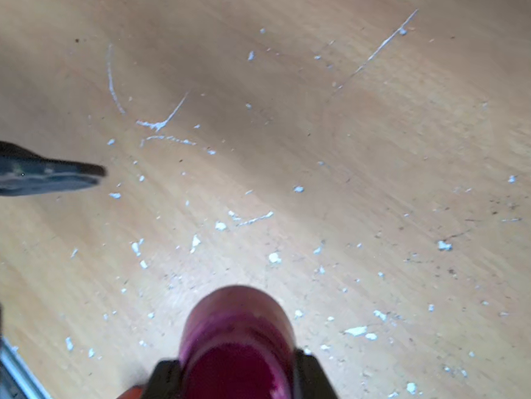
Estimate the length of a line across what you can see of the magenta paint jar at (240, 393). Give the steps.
Physical size ≈ 2.3 cm
Edges: (181, 392), (290, 394)
Size in the image = √((290 − 181)² + (394 − 392)²) = 109 px
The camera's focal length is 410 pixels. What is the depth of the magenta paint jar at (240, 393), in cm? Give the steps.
Depth = focal length × physical size / size in the image = 410 × 2.3 / 109 = 8.7 cm
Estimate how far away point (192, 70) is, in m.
0.348
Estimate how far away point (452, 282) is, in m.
0.265
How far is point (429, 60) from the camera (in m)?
0.280
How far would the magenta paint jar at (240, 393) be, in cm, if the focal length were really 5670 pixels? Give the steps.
Depth = focal length × physical size / size in the image = 5670 × 2.3 / 109 = 119.6 cm
